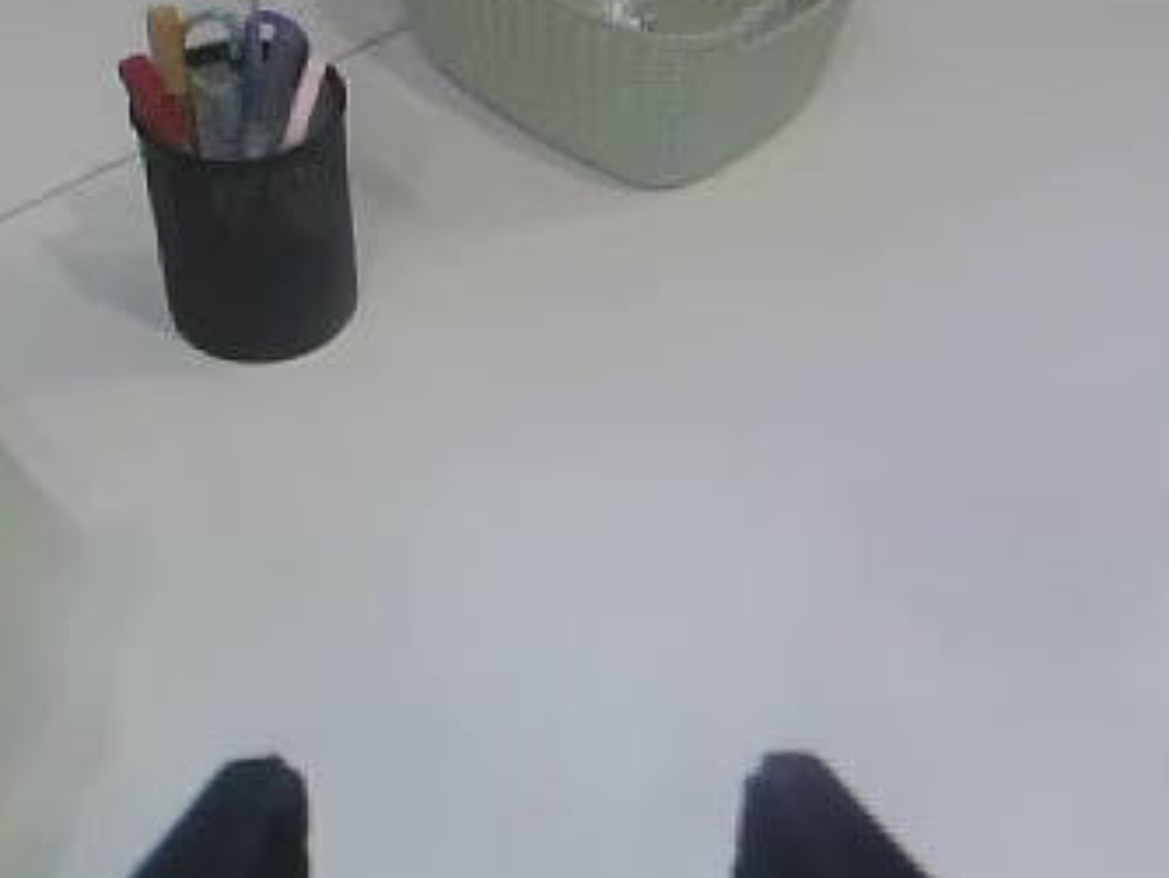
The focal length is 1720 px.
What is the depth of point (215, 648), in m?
0.605
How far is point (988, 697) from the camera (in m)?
0.588
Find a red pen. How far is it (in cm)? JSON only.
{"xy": [159, 110], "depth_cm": 65.8}
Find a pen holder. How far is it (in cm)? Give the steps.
Position in the image: (253, 232)
Opposite edges: (159, 242), (348, 205)
Span in pixels = √((348 − 159)² + (242 − 205)²) = 193 px
Physical span ≈ 7.6 cm
Depth = focal length × physical span / span in pixels = 1720 × 7.6 / 193 = 67.7 cm
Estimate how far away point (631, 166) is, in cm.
77.7
